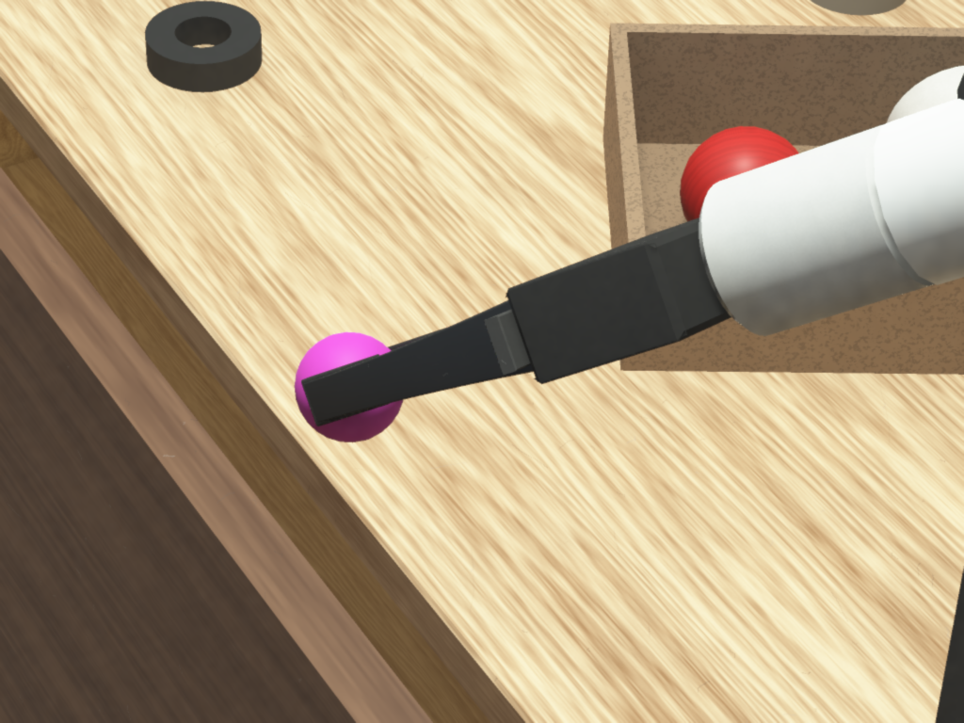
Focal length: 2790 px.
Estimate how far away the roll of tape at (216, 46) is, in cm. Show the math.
Actual size: about 6.4 cm
Edges: (146, 46), (261, 46)
Apparent size = 261 - 146 = 115 px
Distance from the camera = focal length * actual size / apparent size = 2790 * 6.4 / 115 = 155.3 cm
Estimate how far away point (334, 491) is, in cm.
131.3
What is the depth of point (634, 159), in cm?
139.0
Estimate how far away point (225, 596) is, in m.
0.905
